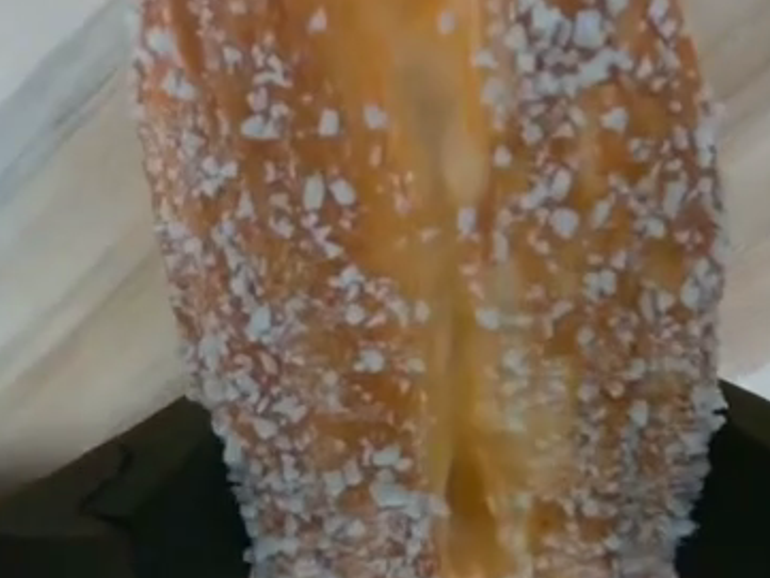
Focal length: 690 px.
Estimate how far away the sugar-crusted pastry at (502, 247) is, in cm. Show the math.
Physical size ~ 5.7 cm
Opposite edges: (161, 247), (722, 247)
Size in pixels = 722 - 161 = 561 px
Distance = focal length * physical size / size in pixels = 690 * 5.7 / 561 = 7.0 cm
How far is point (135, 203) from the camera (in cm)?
12.0
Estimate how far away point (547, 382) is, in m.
0.07
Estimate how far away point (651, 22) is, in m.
0.07
